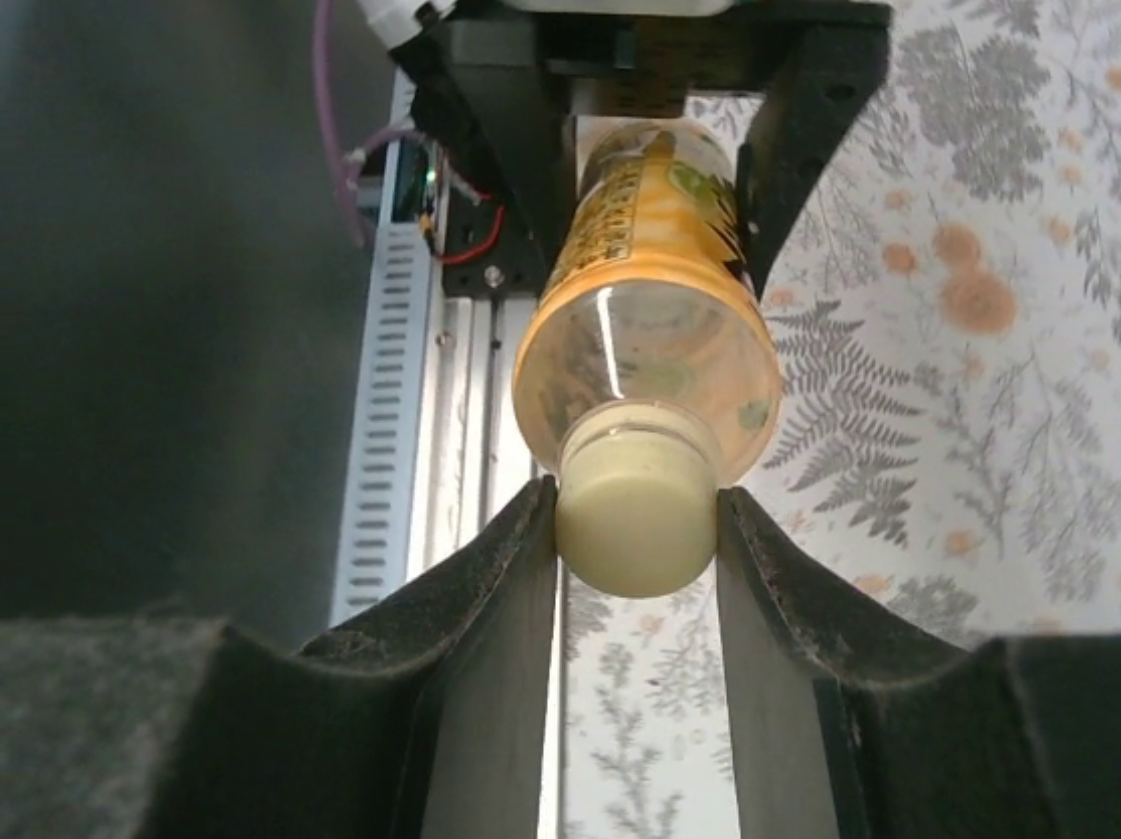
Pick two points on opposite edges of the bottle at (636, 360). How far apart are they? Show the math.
True span ≈ 5.6 cm
Opposite edges: (514, 389), (764, 330)
Span in the image = √((764 - 514)² + (389 - 330)²) = 257 px
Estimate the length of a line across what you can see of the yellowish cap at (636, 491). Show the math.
True span ≈ 3.5 cm
Opposite edges: (633, 596), (639, 403)
Span in the image = √((639 - 633)² + (596 - 403)²) = 193 px
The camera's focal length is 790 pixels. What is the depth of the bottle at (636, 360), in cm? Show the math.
Distance from the camera = focal length × true span / span in the image = 790 × 5.6 / 257 = 17.2 cm
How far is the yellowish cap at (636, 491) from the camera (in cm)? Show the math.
Distance from the camera = focal length × true span / span in the image = 790 × 3.5 / 193 = 14.3 cm
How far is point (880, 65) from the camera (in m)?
0.185
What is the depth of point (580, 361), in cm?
16.6
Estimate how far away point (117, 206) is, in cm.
55.0
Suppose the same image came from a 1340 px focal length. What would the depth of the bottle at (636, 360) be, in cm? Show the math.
Distance from the camera = focal length × true span / span in the image = 1340 × 5.6 / 257 = 29.2 cm
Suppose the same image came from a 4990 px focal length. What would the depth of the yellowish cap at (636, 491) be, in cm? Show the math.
Distance from the camera = focal length × true span / span in the image = 4990 × 3.5 / 193 = 90.5 cm
